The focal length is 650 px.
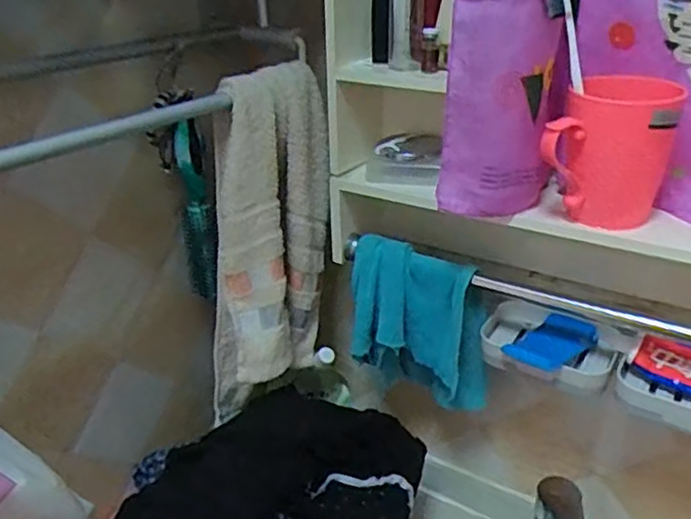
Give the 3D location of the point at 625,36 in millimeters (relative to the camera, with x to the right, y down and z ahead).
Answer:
(229, -183, 534)

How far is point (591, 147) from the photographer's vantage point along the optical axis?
51.9cm

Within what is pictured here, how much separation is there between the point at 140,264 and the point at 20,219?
6.81 inches

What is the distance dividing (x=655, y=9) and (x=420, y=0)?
7.77 inches

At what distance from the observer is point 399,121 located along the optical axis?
2.386 ft

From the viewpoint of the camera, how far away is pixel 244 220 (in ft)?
2.033

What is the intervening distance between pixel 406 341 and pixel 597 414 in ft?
0.789

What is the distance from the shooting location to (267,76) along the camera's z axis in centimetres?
60.3

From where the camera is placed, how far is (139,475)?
73.8 centimetres

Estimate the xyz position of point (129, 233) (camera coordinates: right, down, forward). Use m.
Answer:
(-0.237, -0.028, 0.714)

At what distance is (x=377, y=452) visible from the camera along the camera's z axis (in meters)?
0.712

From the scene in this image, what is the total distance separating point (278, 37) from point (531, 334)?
1.307 ft

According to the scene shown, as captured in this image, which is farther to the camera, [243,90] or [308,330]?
[308,330]

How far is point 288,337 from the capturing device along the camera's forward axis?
684mm

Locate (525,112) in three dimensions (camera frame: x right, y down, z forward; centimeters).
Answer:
(14.4, -11.7, 52.3)

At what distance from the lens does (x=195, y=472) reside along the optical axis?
0.629m

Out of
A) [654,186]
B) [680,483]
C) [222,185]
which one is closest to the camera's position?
[654,186]

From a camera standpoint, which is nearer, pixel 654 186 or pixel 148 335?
pixel 654 186

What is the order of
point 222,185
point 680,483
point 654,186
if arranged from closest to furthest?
1. point 654,186
2. point 222,185
3. point 680,483

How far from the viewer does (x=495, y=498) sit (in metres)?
0.853

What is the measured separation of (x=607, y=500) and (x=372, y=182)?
46.7cm

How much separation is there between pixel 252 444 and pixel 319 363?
4.85 inches
